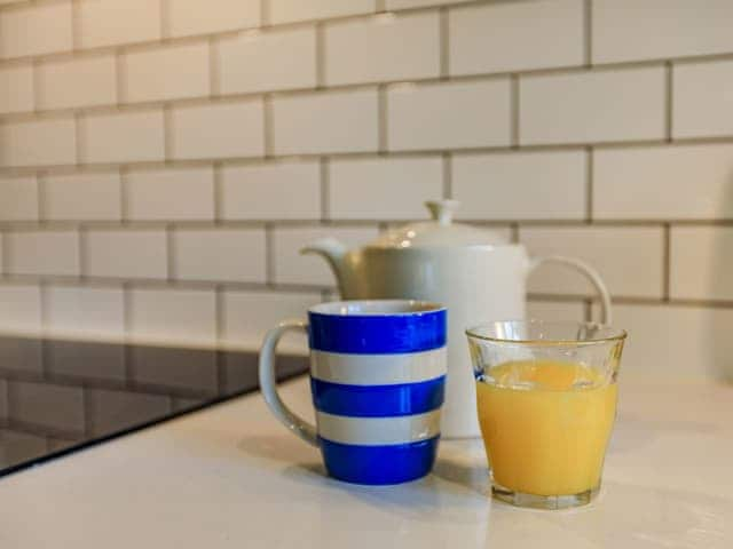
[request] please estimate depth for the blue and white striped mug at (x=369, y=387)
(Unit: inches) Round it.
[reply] Approximately 30 in.
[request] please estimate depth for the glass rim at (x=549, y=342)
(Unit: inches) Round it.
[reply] Approximately 28 in.
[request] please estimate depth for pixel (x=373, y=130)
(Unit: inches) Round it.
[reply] Approximately 45 in.
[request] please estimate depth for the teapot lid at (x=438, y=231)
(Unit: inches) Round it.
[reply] Approximately 34 in.
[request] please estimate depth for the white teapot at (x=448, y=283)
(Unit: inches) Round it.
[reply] Approximately 33 in.
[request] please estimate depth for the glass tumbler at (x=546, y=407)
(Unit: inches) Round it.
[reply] Approximately 28 in.
